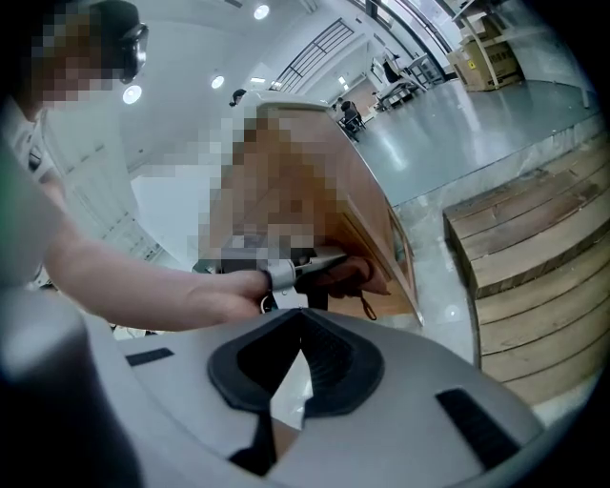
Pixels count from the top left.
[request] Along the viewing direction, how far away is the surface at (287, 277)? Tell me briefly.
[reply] From the lens, the surface at (287, 277) is about 15.5 centimetres away.
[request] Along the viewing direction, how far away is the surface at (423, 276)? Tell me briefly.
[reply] From the lens, the surface at (423, 276) is about 54.2 centimetres away.
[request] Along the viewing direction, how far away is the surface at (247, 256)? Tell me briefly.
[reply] From the lens, the surface at (247, 256) is about 16.1 centimetres away.
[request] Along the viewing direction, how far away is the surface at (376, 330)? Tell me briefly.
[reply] From the lens, the surface at (376, 330) is about 7.0 centimetres away.
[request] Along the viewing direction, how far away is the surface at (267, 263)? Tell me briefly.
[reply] From the lens, the surface at (267, 263) is about 15.7 centimetres away.
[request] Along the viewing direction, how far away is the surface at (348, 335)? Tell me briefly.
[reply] From the lens, the surface at (348, 335) is about 6.7 centimetres away.
